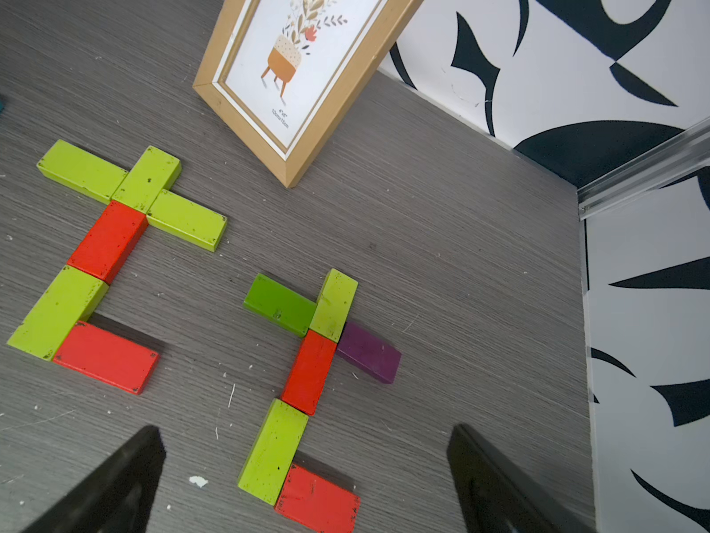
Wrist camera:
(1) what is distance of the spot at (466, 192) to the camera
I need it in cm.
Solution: approximately 41.6 centimetres
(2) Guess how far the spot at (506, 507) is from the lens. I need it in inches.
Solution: approximately 2.9 inches
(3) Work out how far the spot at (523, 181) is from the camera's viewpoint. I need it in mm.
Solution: approximately 472 millimetres
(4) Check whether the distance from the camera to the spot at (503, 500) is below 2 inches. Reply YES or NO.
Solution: NO
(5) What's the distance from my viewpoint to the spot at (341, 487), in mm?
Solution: approximately 234 millimetres
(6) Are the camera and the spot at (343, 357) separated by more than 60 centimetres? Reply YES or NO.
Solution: NO
